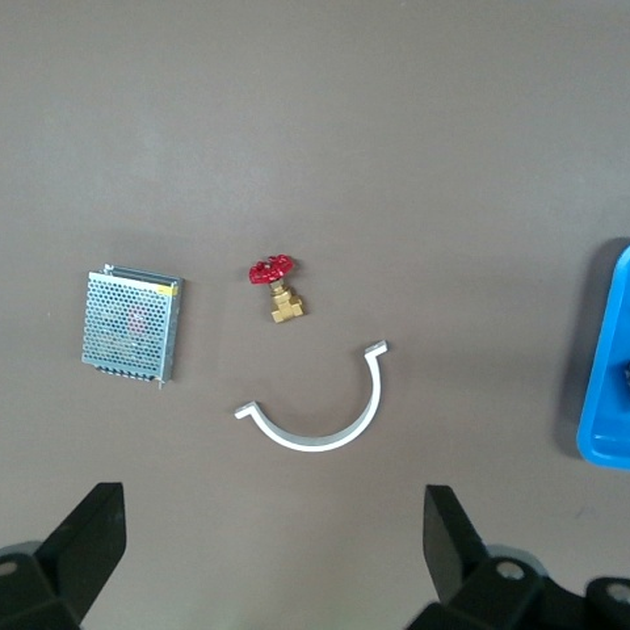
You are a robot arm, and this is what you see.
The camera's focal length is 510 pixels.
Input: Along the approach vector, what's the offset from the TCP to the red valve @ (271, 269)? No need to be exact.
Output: Approx. 41 cm.
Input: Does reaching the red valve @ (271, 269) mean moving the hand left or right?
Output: left
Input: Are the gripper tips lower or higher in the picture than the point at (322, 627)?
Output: Higher.
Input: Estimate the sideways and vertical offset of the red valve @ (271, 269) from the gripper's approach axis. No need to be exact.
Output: 3 cm left, 8 cm up.
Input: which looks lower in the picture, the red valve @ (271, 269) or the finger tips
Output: The finger tips.
